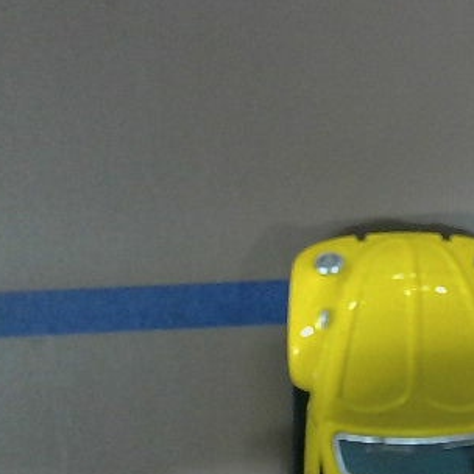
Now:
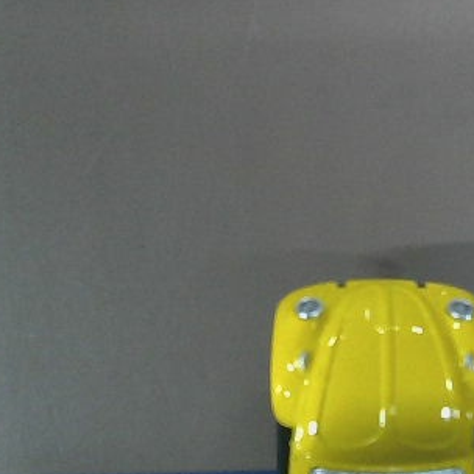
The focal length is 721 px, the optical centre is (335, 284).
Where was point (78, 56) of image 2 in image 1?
out of view
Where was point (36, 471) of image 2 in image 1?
[3, 286]
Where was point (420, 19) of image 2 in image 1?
out of view
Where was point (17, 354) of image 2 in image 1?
out of view
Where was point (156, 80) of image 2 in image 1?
out of view
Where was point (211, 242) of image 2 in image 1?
out of view
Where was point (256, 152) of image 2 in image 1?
out of view
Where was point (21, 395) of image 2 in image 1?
out of view
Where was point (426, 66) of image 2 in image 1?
out of view
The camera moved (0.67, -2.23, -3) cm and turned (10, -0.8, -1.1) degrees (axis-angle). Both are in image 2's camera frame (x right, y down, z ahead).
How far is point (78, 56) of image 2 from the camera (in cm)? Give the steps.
Match in image 1: out of view, so can't triangulate
Estimated depth ≈ 18.5 cm
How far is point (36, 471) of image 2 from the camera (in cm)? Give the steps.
Match in image 1: (3, 286)
Lens distortion: small
Corrected for the turn = (3, 286) rotated by (-10, 0.8, 1.1) degrees = (9, 406)
Shift in y = 406 - 471 = -65 px
Pixels from centre = 406 - 284 = 122 px
Depth = (focal length * move down - pixels from centre * move ahead) / shift = (721 * (-2.23) - 122 * (-3)) / (-65) = (-1607.83 - (-366)) / (-65) = -1241.83 / (-65) = 19.1 cm
